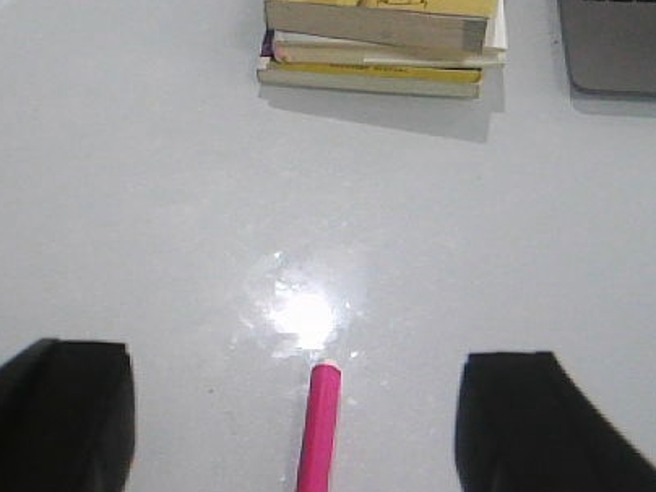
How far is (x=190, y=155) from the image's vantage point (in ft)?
1.702

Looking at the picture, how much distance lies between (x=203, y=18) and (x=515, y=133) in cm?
24.8

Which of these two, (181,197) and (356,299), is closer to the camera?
(356,299)

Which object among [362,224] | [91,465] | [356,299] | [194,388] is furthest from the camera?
[362,224]

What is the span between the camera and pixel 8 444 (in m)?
0.091

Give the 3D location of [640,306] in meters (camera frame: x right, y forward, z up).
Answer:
(0.174, 0.454, -0.033)

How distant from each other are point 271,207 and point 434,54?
0.151 m

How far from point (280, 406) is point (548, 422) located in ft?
1.095

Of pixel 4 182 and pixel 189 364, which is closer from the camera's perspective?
pixel 189 364

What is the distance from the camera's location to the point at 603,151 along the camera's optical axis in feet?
1.699

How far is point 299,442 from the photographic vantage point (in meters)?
0.411

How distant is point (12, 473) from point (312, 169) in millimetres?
432

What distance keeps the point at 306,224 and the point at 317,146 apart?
0.064 metres

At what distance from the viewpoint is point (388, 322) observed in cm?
44.9

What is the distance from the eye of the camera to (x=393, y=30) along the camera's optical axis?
1.684 feet

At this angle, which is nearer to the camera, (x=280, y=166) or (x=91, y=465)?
(x=91, y=465)

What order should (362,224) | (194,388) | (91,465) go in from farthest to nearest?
1. (362,224)
2. (194,388)
3. (91,465)

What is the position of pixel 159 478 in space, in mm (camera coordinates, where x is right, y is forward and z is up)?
(-84, 400, -115)

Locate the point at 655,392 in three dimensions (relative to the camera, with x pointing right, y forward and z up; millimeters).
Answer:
(169, 424, -75)

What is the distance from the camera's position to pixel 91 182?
1.659 ft

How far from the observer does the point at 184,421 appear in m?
0.416

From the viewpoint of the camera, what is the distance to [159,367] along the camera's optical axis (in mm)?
433

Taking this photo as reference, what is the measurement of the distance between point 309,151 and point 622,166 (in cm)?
19.9
